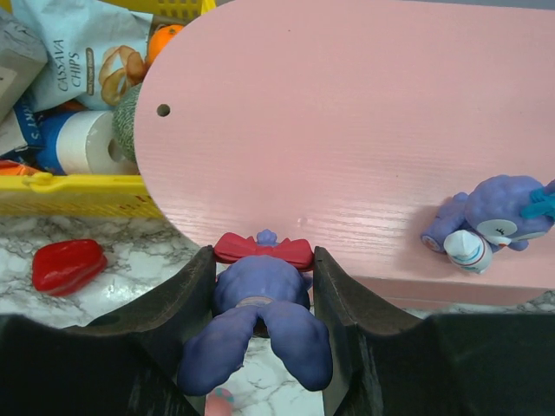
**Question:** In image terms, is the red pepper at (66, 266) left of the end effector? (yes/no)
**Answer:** Yes

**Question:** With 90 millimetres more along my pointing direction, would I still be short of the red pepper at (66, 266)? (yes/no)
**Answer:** Yes

